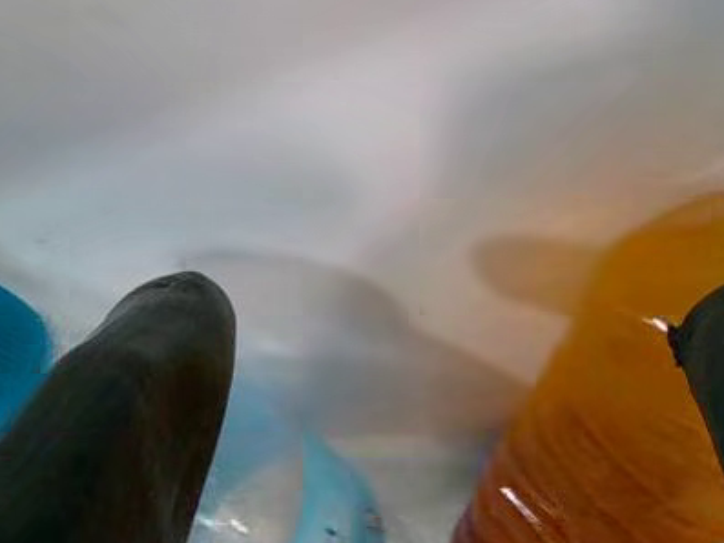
Seen from the camera, point (154, 469) lies at a depth of 7.4 cm.
The depth of point (695, 354) is 9.4 cm.
The camera sees point (174, 399) at a depth of 7.9 cm.
A string stretched from point (692, 372) to point (517, 438) would measure 7.6 cm.
